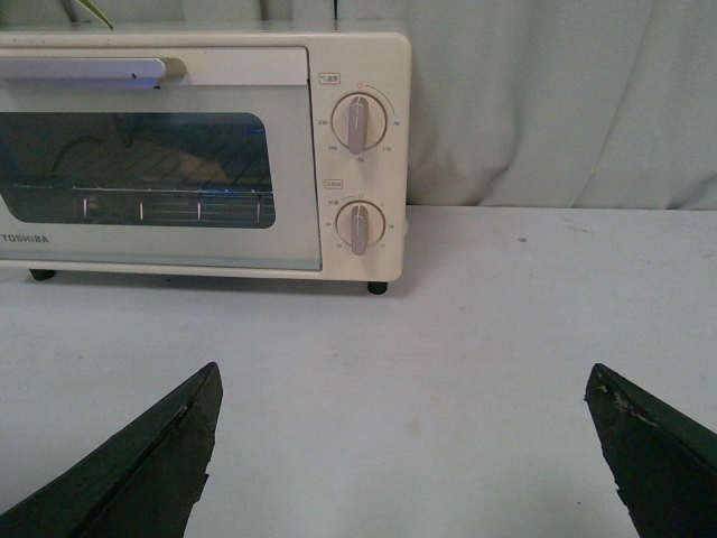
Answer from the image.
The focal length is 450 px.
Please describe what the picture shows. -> A cream-coloured Toshiba toaster oven with two control knobs stands on a white surface in front of a pale curtain, with two dark gripper fingers visible in the foreground.
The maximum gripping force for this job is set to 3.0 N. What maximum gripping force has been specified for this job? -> The maximum gripping force specified is 3.0 N.
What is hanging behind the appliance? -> A pale curtain is hanging behind the appliance.
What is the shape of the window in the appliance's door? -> A rectangle with rounded corners.
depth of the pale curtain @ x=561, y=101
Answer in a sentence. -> In this image, the depth of the pale curtain @ x=561, y=101 is roughly 0.469 m.
